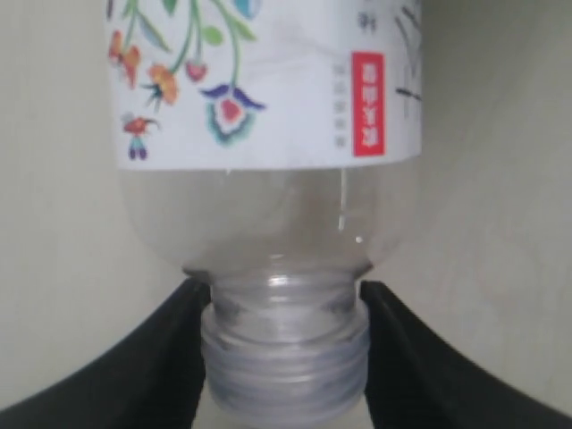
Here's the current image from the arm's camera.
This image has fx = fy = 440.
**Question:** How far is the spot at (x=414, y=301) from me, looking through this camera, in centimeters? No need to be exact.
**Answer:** Approximately 17 centimeters.

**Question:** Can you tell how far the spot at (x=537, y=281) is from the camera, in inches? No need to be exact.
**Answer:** About 6 inches.

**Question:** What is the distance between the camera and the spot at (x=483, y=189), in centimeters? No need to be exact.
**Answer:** Estimated at 15 centimeters.

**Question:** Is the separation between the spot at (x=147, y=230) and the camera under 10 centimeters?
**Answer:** no

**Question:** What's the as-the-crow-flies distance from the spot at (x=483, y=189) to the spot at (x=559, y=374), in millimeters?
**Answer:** Best guess: 75 millimeters.

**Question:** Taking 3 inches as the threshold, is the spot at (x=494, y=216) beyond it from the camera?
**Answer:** yes

